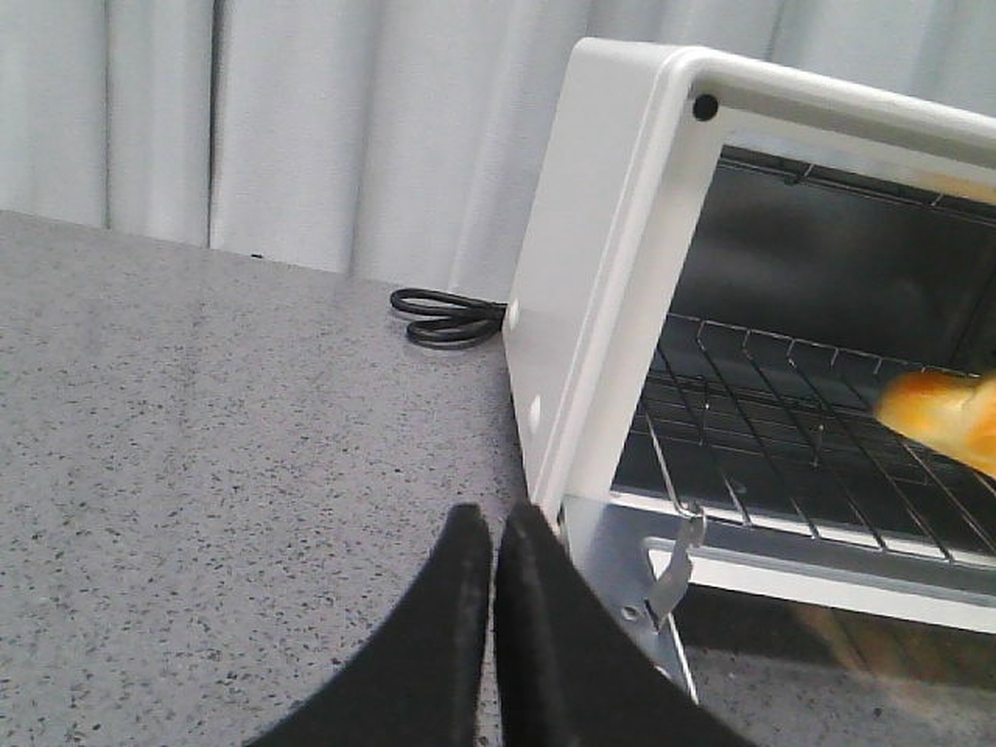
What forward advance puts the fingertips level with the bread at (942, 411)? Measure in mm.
173 mm
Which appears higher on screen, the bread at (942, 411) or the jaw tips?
the bread at (942, 411)
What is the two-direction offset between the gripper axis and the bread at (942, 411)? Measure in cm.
17.5 cm to the right, 5.9 cm down
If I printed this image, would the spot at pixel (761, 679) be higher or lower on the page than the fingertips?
lower
